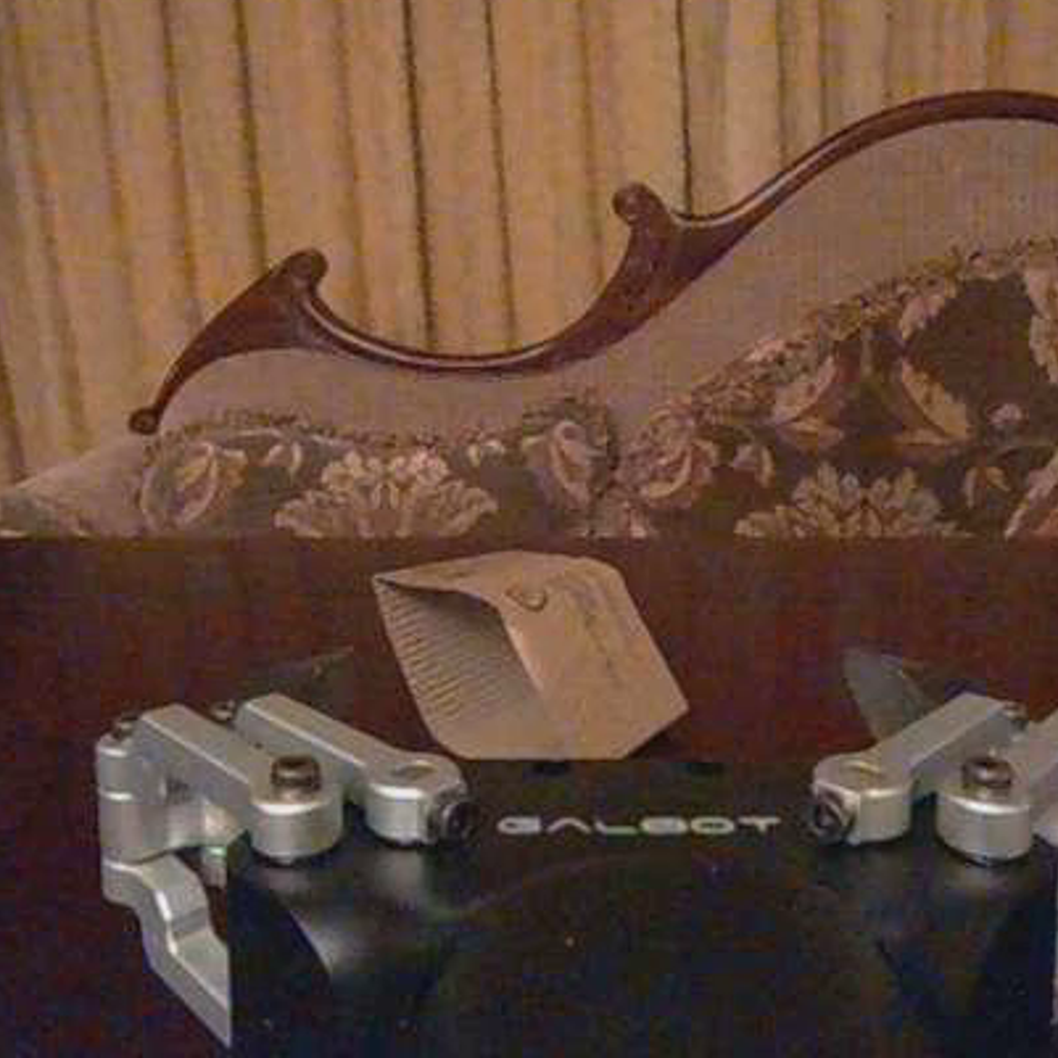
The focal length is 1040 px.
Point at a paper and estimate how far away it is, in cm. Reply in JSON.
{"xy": [526, 650], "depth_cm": 29.9}
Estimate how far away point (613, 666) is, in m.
0.318
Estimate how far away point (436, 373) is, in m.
1.726
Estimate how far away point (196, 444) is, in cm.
153.1
